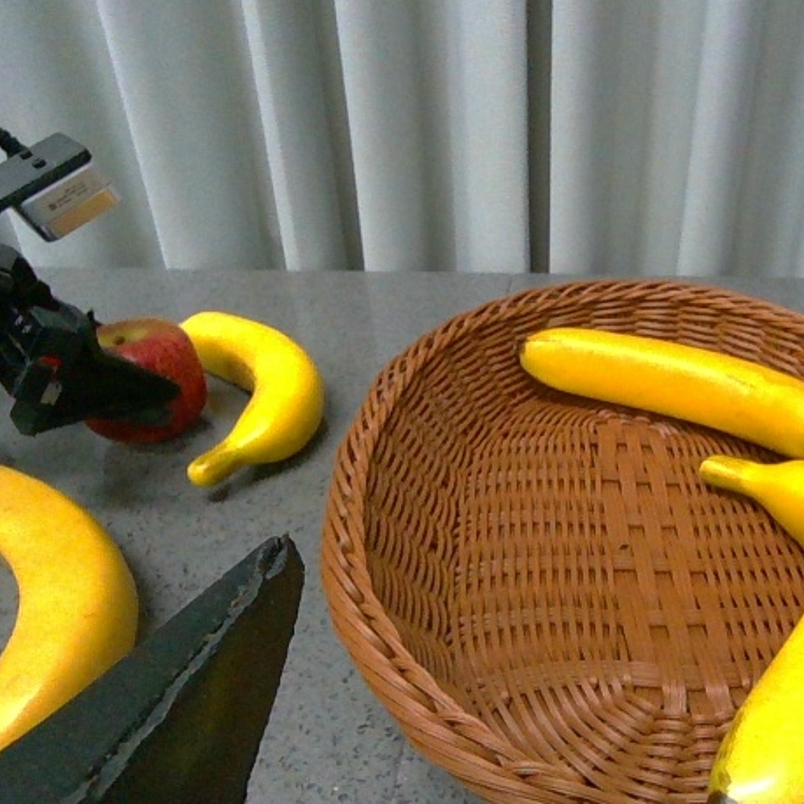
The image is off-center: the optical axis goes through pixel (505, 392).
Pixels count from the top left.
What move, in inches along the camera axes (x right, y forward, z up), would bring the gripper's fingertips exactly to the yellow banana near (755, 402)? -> (4.5, 9.4, 0.7)
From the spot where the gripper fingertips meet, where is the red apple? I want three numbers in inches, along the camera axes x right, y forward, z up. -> (-7.8, 10.9, 1.9)
